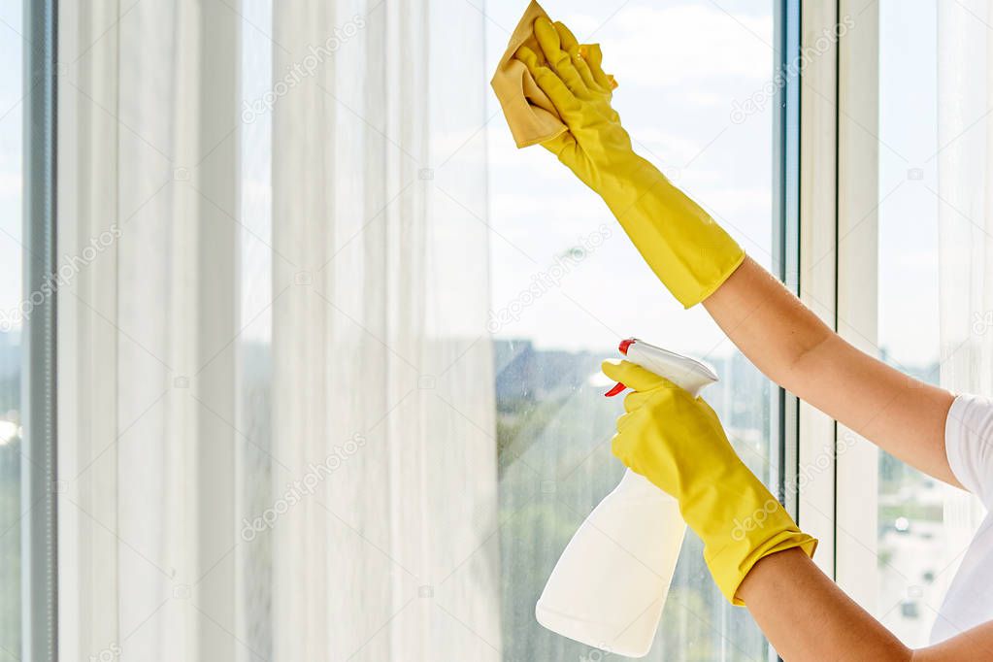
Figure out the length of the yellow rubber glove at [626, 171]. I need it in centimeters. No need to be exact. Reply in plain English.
Taking its longest dimension, the yellow rubber glove at [626, 171] measures about 28 centimeters.
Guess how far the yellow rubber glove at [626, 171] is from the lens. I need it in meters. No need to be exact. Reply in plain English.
The depth of the yellow rubber glove at [626, 171] is 1.09 meters.
